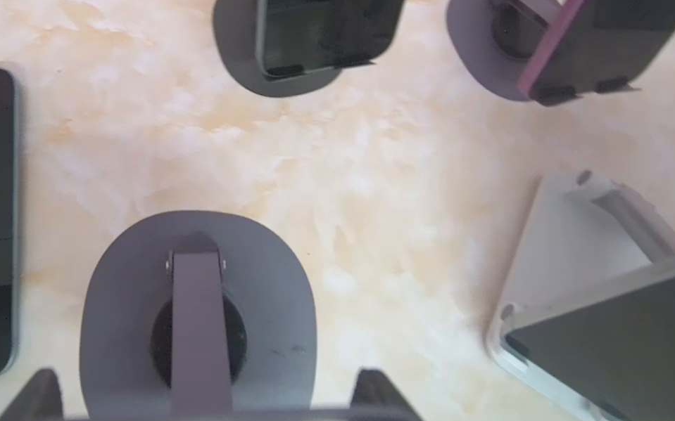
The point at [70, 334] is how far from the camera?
22 centimeters
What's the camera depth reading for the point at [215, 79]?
26 centimeters
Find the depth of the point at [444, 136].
30 centimeters
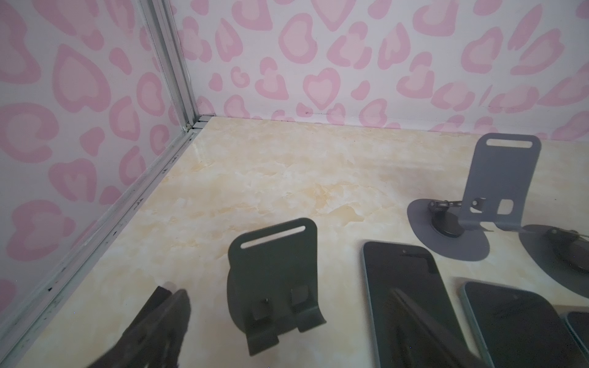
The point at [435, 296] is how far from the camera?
18 centimeters
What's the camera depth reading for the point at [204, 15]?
37 centimeters
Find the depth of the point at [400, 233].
24 centimeters
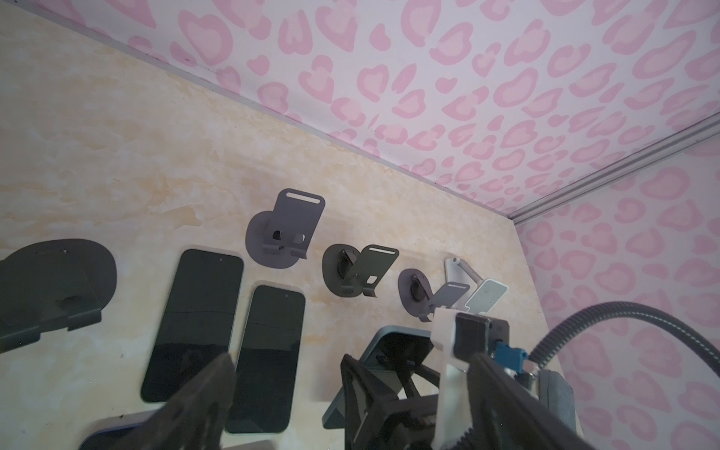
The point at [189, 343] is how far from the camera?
27 centimeters
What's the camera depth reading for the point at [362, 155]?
55 centimeters
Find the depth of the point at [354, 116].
51 centimeters
